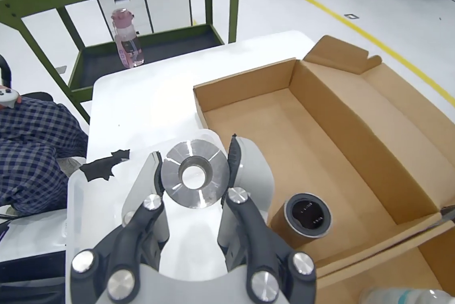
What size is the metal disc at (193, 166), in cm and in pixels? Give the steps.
Physical span: about 4.0 cm
Edges: (190, 140), (200, 208)
Span in the image = sqrt((200 - 190)^2 + (208 - 140)^2) = 69 px
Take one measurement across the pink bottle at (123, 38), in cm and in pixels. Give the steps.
Physical span: about 8.9 cm
Edges: (115, 40), (136, 35)
Span in the image = sqrt((136 - 115)^2 + (40 - 35)^2) = 22 px
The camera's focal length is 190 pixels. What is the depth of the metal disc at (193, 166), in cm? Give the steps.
Distance from the camera = focal length * physical span / span in the image = 190 * 4.0 / 69 = 11.0 cm
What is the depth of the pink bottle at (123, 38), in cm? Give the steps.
Distance from the camera = focal length * physical span / span in the image = 190 * 8.9 / 22 = 76.9 cm
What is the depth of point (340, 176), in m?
0.289
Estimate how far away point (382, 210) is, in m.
0.252
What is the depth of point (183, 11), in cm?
170.6
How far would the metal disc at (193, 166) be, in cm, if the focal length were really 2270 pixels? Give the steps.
Distance from the camera = focal length * physical span / span in the image = 2270 * 4.0 / 69 = 131.6 cm
